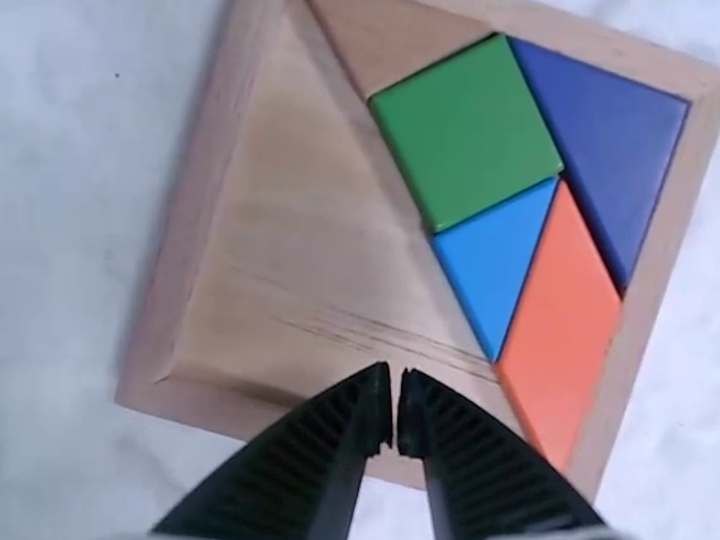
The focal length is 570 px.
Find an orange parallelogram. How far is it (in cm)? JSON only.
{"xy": [563, 334], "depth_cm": 13.8}
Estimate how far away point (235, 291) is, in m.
0.139
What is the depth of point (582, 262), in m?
0.137
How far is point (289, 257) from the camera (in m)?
0.140
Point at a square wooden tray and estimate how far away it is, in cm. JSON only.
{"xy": [267, 296], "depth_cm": 14.0}
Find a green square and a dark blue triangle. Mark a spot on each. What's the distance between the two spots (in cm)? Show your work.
Green square: pixel (467, 129), depth ≈ 13.3 cm
Dark blue triangle: pixel (608, 135), depth ≈ 13.6 cm
Difference across the image ≈ 3.4 cm
Depth difference = 13.6 − 13.3 = 0.3 cm
Total distance = √(difference across the image² + depth difference²) = √(3.4² + 0.3²) = 3.4 cm
